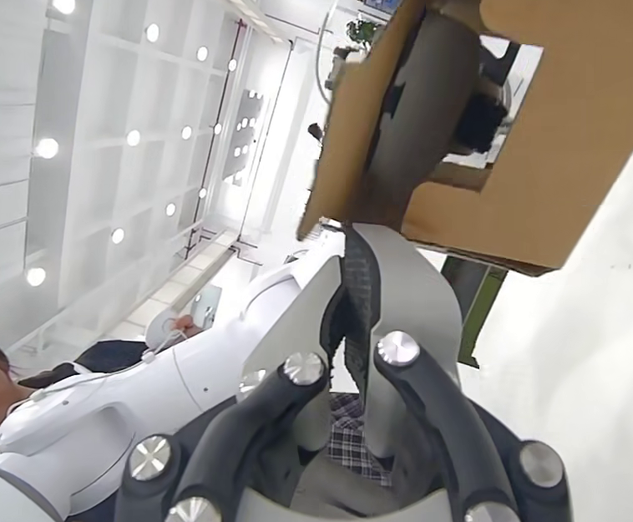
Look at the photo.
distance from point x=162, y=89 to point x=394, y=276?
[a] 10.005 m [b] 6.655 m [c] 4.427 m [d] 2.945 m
[b] 6.655 m

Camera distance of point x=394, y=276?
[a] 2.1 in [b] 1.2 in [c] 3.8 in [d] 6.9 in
[c] 3.8 in

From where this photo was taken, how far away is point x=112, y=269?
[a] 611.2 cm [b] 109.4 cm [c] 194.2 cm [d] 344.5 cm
[a] 611.2 cm

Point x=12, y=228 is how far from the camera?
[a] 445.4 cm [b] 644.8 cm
[a] 445.4 cm

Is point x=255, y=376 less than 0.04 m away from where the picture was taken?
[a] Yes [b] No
[b] No

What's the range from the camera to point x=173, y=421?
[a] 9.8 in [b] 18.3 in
[b] 18.3 in

